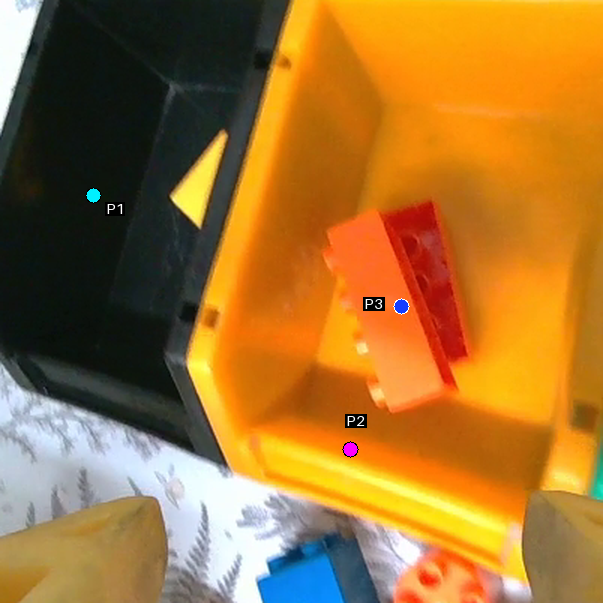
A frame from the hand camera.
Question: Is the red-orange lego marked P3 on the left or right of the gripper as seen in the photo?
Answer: right

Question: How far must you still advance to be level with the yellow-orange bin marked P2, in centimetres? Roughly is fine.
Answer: 10

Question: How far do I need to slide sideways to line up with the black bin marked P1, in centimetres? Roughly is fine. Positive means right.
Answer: -12

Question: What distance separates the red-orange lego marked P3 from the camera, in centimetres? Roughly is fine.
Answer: 19

